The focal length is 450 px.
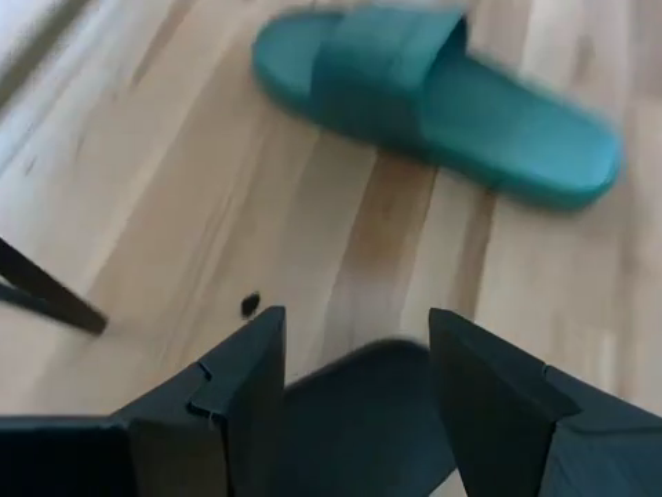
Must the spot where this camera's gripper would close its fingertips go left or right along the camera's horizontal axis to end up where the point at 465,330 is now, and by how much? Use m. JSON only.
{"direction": "right", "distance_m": 0.019}

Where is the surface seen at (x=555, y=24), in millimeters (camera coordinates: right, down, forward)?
(200, -200, 399)

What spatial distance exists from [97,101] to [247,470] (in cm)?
32.1

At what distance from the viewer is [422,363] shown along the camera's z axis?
250 millimetres

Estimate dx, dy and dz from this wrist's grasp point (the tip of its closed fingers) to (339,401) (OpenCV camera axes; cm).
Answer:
(-0.3, 6.1, 12.6)

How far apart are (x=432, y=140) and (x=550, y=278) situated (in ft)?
0.40

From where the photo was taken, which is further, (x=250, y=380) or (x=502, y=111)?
(x=502, y=111)

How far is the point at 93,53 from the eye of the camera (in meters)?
0.33

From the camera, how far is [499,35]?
15.19 inches

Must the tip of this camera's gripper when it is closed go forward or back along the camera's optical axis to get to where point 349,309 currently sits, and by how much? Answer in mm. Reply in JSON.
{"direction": "forward", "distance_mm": 167}

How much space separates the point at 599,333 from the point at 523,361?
0.26 m

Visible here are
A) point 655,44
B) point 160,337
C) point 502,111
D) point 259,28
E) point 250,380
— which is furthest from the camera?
point 655,44

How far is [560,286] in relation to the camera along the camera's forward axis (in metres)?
0.30

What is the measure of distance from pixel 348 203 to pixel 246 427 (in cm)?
24.7

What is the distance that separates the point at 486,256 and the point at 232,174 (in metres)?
0.18

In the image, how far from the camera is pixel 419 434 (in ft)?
0.76

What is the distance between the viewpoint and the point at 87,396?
24.2 cm

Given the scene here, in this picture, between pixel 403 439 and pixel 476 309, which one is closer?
pixel 403 439

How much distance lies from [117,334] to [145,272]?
4.0 centimetres

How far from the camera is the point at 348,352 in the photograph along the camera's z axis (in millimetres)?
267

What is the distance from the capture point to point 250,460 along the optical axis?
7.0cm

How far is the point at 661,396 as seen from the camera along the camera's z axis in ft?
0.91

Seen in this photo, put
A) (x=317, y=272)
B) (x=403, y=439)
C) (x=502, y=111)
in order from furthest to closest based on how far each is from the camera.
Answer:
(x=502, y=111)
(x=317, y=272)
(x=403, y=439)

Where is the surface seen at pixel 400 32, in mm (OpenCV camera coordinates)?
(45, -141, 292)

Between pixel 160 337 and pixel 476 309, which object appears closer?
pixel 160 337

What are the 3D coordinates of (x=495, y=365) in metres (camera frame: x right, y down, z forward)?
(0.027, 0.019, 0.075)

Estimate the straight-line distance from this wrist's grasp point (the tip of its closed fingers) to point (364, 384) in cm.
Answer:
14.2
